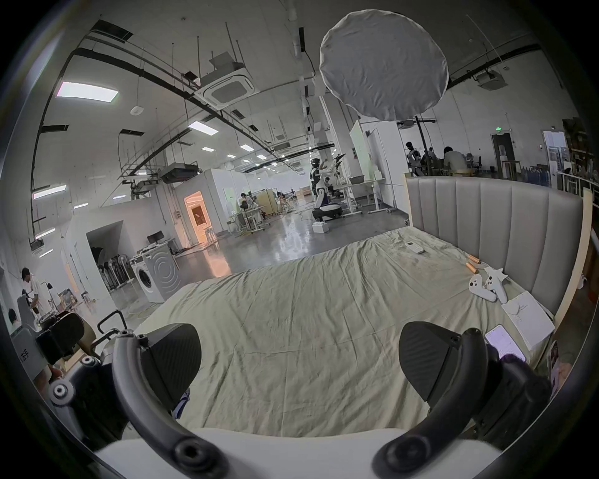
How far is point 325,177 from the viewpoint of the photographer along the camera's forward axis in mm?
4278

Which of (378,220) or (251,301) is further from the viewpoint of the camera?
(378,220)

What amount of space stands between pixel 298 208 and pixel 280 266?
20.645 feet

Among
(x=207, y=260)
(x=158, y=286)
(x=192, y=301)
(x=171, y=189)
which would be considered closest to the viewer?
(x=192, y=301)

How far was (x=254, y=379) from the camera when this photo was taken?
404 millimetres

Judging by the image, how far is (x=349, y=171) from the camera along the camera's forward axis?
5490 millimetres

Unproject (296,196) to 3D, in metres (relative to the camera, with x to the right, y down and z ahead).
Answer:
(-0.126, -1.840, 7.373)

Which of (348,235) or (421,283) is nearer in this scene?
(421,283)

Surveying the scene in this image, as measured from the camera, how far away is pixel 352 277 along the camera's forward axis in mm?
800

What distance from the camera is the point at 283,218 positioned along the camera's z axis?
6.567 meters

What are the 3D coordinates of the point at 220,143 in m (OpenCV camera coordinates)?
(-3.648, -4.426, 6.837)

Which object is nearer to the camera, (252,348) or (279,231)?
(252,348)

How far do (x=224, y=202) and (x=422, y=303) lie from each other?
24.925 feet

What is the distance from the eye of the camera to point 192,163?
21.418 feet

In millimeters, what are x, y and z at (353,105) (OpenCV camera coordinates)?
(392, -974, 1003)

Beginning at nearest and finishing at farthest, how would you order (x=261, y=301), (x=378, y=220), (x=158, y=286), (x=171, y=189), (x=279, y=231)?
(x=261, y=301), (x=158, y=286), (x=378, y=220), (x=279, y=231), (x=171, y=189)

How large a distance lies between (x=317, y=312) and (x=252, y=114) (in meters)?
8.378

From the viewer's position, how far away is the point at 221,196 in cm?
687.1

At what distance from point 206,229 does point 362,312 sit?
7.022 metres

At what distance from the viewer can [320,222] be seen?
355.8cm

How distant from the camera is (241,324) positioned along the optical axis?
0.676 m

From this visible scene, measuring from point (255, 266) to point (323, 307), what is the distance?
2.317 metres

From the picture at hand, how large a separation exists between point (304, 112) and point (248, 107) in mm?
2375
